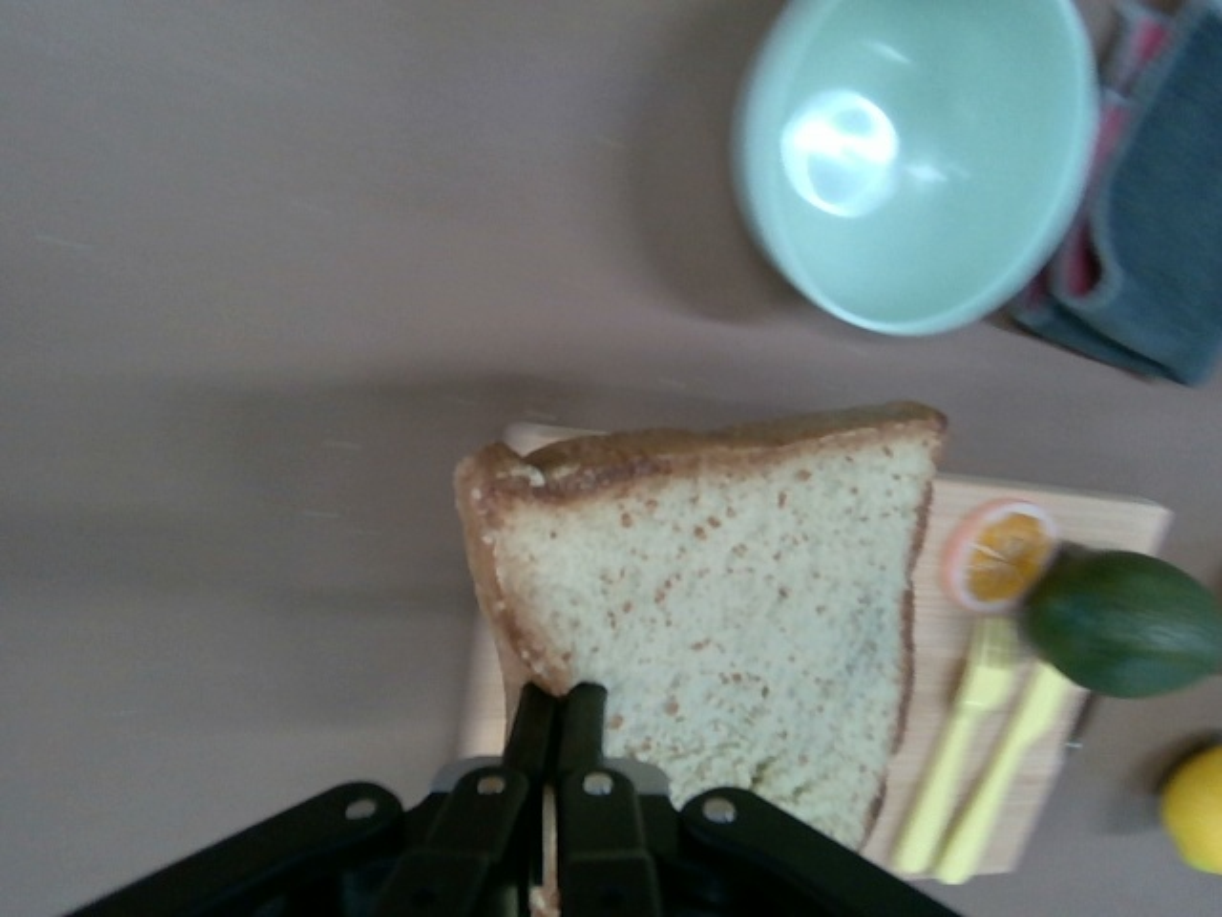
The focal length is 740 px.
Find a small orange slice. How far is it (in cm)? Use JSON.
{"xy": [999, 553], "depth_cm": 34.3}
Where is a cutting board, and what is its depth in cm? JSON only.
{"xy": [1096, 520], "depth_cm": 35.8}
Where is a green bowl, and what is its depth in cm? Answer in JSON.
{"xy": [913, 134], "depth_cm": 27.4}
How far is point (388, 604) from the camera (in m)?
0.302
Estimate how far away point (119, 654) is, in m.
0.283
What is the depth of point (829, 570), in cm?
18.6
